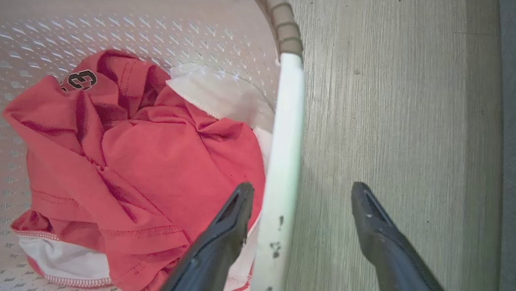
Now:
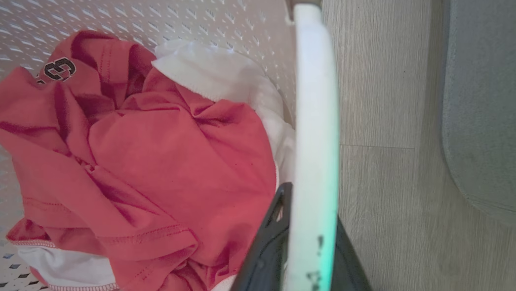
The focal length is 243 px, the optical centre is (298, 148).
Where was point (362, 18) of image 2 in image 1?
[391, 114]
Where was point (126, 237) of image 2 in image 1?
moved
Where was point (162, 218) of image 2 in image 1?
moved
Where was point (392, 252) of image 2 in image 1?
out of view
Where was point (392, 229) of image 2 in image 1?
out of view
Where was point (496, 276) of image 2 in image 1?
out of view
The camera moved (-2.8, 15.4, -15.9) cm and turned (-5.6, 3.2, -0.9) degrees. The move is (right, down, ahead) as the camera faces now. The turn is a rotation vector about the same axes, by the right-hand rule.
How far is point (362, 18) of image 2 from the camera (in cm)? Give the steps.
Same point in image 1: (391, 114)
Lens distortion: small
Without the rotation = (391, 114) rotated by (5.6, -3.2, 0.9) degrees = (378, 92)
Shift in y = 92 - 18 = 74 px
Pixels from centre = 92 - 148 = -56 px
Depth = (focal length * move down - pixels from centre * move ahead) / shift = (243 * 15.4 - (-56) * (-15.9)) / 74 = (3742.2 - 890.4) / 74 = 2851.8 / 74 = 38.5 cm
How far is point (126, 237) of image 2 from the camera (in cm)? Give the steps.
Same point in image 1: it moved, so can't triangulate
Depth by eye ~ 15.9 cm
